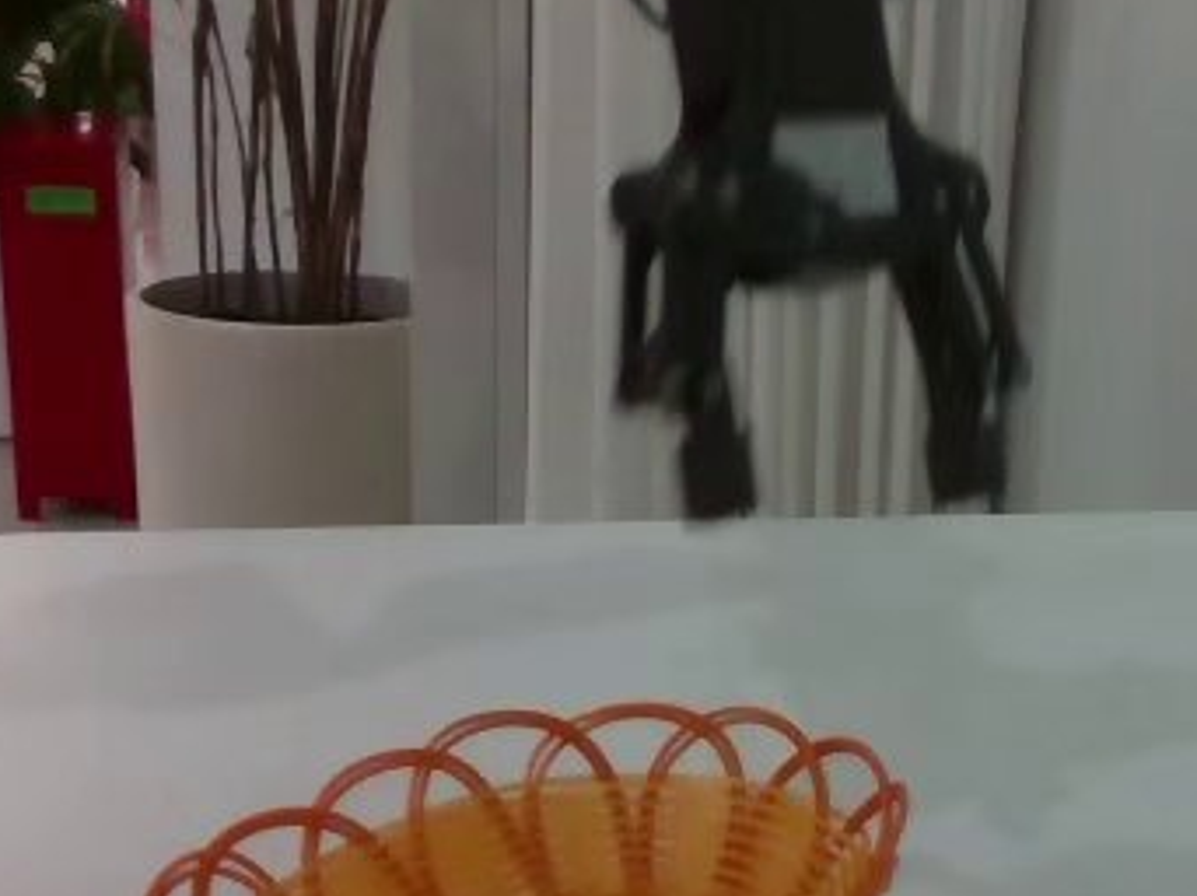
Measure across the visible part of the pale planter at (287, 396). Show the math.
True size ≈ 30.4 cm
Opposite edges: (135, 399), (408, 394)
Size in the image = √((408 − 135)² + (399 − 394)²) = 273 px
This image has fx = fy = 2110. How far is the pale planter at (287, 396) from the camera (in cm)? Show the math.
Depth = focal length × true size / size in the image = 2110 × 30.4 / 273 = 235.0 cm
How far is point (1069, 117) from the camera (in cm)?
156.4
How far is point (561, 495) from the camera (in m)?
1.827
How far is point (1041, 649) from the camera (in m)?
0.694
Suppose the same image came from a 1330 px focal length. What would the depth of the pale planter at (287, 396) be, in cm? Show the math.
Depth = focal length × true size / size in the image = 1330 × 30.4 / 273 = 148.1 cm
